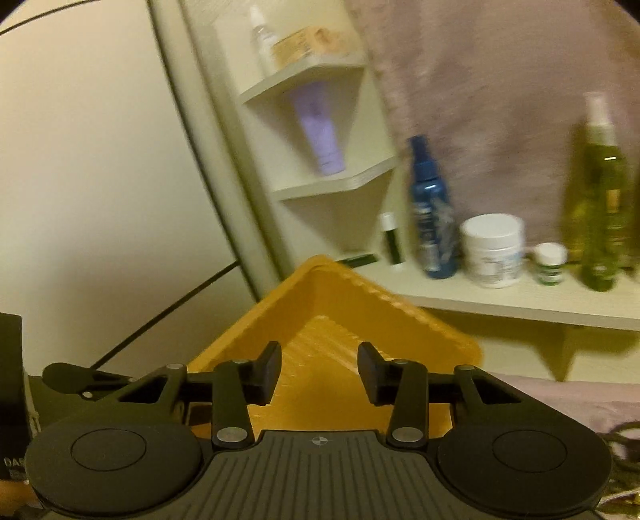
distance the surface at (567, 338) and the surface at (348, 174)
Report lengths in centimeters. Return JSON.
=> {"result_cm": 27.7}
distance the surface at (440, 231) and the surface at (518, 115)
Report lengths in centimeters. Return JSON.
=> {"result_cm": 14.2}
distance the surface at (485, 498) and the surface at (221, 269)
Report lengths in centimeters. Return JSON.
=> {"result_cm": 54.3}
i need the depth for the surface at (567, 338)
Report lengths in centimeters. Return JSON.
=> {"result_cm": 21.1}
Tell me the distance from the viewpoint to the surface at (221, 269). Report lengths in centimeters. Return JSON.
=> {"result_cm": 53.5}
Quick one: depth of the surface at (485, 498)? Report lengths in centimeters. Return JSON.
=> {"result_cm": 3.5}
